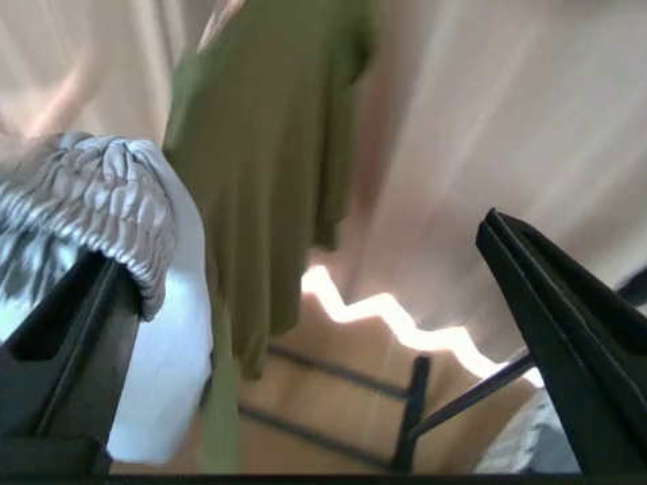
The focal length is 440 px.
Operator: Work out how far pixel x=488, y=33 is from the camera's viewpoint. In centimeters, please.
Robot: 48.2 centimeters
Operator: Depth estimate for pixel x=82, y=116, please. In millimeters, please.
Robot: 744 millimeters
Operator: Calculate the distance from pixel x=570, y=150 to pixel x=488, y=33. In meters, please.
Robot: 0.206 meters
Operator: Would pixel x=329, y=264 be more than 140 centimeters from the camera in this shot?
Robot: nope
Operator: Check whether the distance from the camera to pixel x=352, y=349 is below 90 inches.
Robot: yep
